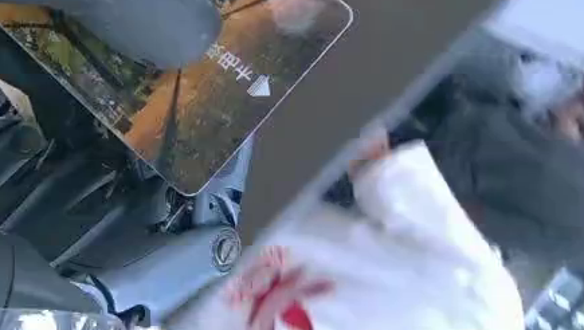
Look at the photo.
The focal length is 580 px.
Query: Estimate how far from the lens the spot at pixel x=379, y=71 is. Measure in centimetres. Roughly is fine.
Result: 28 centimetres from the camera.
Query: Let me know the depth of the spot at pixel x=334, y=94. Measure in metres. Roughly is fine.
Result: Roughly 0.28 metres from the viewpoint.
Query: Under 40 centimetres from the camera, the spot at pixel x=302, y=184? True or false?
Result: True
